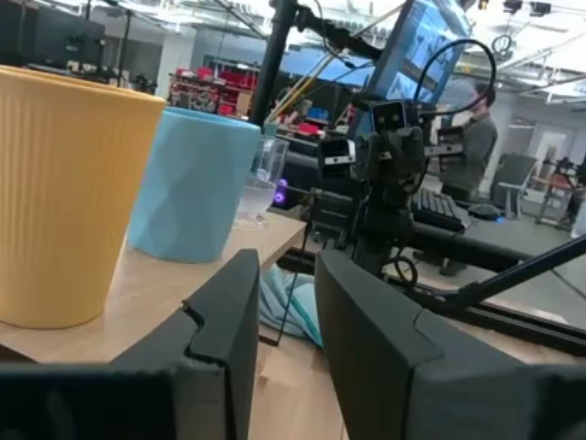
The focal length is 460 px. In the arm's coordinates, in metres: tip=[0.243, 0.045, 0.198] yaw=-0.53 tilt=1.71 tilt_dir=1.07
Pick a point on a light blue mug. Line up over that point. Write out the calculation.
Light blue mug: pixel (203, 148)
Going straight down, the gripper lands: below the image
Offset right in the image ~ -0.038 m
Offset up in the image ~ 0.180 m
Image right, in the arm's axes = (cos(yaw), sin(yaw)) = (cos(-0.53), sin(-0.53)) = (0.863, -0.506)
Image up, in the arm's axes = (-sin(yaw), cos(yaw)) = (0.506, 0.863)
Move = offset right * image right + offset up * image up = -0.038 * (0.863, -0.506) + 0.180 * (0.506, 0.863) = (0.058, 0.175) m
New position = tip + move = (0.243, 0.045) + (0.058, 0.175) = (0.301, 0.220) m
Length of the move = sqrt(0.058**2 + 0.175**2) = 0.184 m
Lined up before the move (within 0.02 m)? 0.184 >= 0.02, so no
